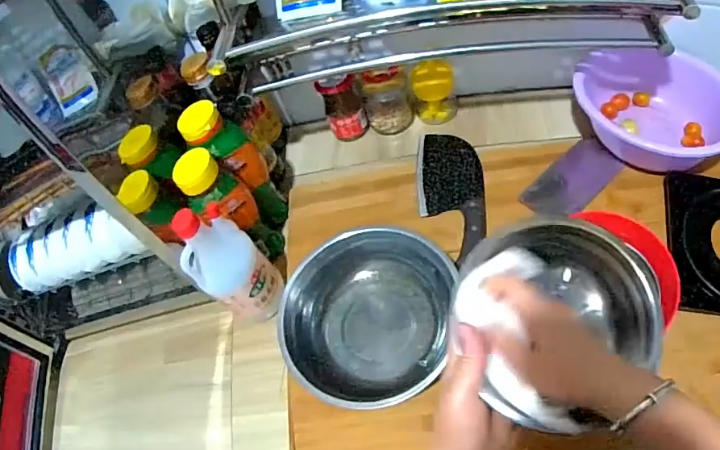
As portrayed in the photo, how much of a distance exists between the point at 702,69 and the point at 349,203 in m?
0.619

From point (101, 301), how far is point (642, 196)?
91.1cm

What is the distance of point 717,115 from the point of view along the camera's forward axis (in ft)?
2.136

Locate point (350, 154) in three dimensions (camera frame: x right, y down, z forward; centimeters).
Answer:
(-1.9, -11.6, 81.8)

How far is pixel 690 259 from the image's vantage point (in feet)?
1.790

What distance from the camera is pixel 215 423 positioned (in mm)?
639

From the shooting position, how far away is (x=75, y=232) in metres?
0.646

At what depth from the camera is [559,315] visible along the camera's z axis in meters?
0.313

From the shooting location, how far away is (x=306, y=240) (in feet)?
2.436

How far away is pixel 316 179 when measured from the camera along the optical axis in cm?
78.4

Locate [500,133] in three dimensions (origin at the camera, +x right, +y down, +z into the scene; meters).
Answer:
(0.212, -0.148, 0.752)

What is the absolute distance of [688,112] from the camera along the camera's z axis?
2.211 feet

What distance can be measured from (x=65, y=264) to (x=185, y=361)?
249 mm

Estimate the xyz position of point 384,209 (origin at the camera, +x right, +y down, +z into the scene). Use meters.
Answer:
(0.036, -0.023, 0.752)

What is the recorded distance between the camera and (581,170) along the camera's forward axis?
713 millimetres
